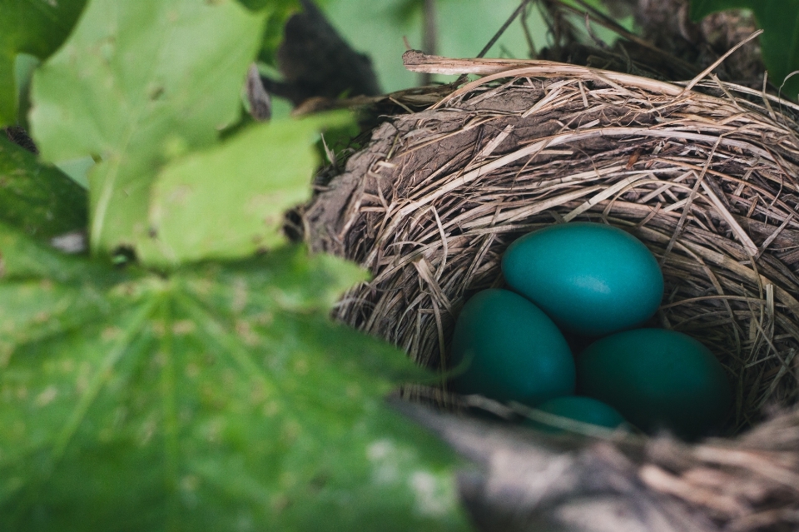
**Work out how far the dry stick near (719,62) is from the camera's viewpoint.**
13.2 cm

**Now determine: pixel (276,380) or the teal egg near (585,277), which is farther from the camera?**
The teal egg near (585,277)

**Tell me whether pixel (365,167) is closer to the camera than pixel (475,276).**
Yes

